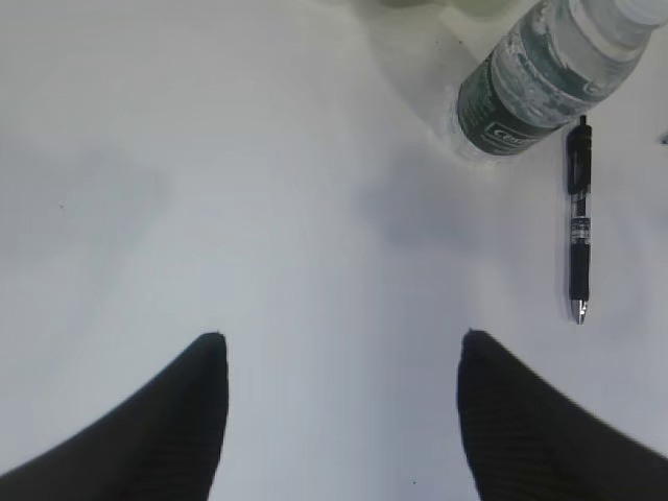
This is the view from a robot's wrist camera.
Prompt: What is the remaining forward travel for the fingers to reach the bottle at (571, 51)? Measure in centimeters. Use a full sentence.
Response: Looking down the gripper's axis, the fingertips are behind the bottle at (571, 51) by 14.9 centimeters.

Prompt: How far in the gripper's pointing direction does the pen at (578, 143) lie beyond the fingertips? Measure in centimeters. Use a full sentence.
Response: Along the gripper's pointing direction, the pen at (578, 143) lies ahead of the fingertips by 26.2 centimeters.

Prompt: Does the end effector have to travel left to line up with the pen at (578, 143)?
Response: nope

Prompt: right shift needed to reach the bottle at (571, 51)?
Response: yep

